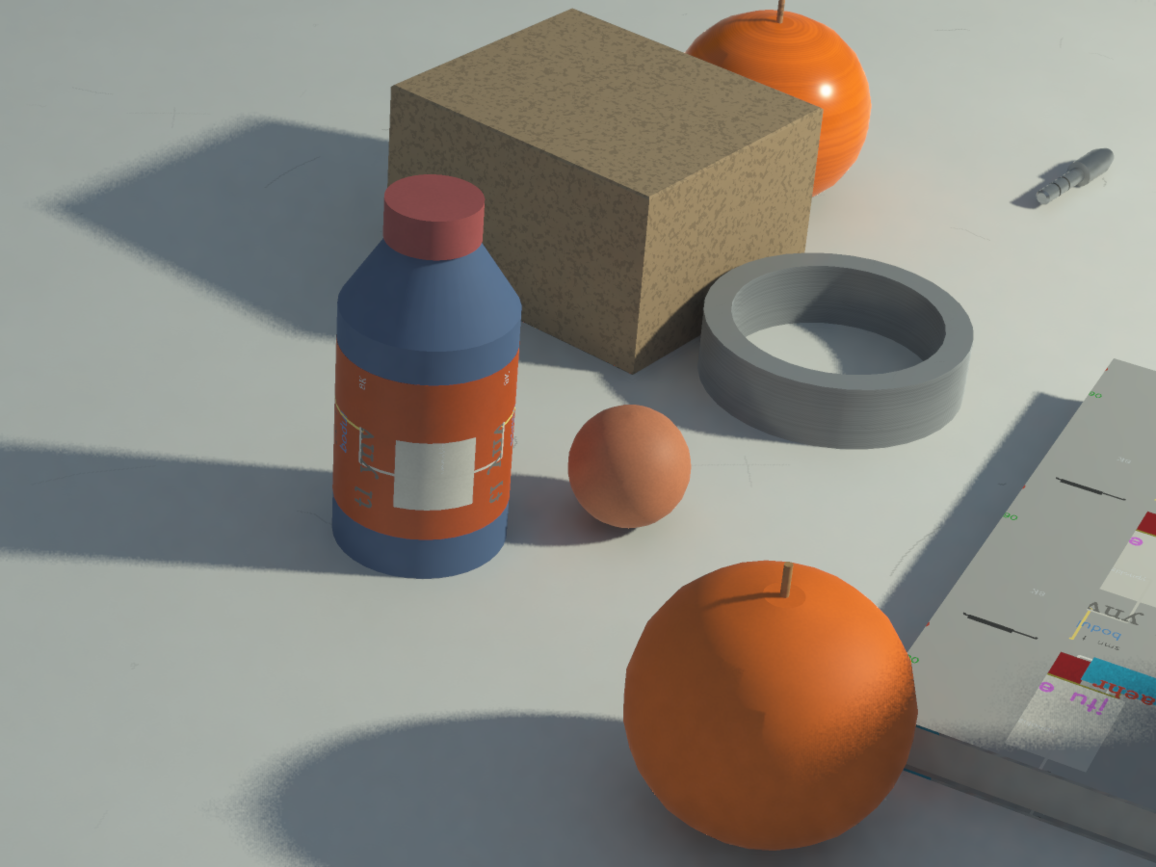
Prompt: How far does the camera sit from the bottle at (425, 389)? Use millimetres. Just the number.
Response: 806

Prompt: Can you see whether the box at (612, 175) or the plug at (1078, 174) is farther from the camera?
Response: plug

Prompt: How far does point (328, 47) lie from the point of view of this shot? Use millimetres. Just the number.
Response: 1168

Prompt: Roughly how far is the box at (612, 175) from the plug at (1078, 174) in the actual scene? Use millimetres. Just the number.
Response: 256

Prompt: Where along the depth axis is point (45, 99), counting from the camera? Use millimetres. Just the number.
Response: 1107

